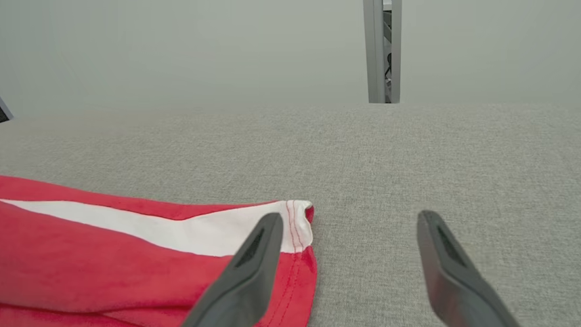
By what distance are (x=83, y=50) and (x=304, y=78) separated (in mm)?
506

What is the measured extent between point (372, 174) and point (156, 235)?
0.158 m

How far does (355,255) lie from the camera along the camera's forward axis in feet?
0.635

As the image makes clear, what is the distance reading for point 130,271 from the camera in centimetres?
18.8

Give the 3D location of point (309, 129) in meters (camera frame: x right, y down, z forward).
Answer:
(0.020, -0.035, 0.350)

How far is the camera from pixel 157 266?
0.193 m

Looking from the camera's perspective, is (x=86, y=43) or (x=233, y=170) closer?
(x=233, y=170)

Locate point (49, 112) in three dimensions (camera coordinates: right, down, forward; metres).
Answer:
(-0.624, -0.131, 0.986)

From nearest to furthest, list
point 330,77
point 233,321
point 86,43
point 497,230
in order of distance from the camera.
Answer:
point 233,321
point 497,230
point 330,77
point 86,43

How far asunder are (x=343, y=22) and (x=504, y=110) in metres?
0.389

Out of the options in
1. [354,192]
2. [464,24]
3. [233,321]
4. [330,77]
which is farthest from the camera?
[330,77]

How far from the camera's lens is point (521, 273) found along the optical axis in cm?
16.0

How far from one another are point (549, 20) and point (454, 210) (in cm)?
52.9

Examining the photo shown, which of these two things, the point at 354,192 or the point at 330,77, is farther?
the point at 330,77

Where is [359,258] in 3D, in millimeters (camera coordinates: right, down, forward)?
(40, 56, 191)

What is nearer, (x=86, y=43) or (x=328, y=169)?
(x=328, y=169)

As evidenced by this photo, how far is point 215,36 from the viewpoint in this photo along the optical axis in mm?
729

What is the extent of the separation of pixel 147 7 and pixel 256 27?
8.93 inches

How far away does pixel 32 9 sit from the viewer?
0.818m

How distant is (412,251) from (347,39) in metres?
0.549

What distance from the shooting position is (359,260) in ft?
0.622

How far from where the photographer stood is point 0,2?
83.1 centimetres

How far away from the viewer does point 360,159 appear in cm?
28.2
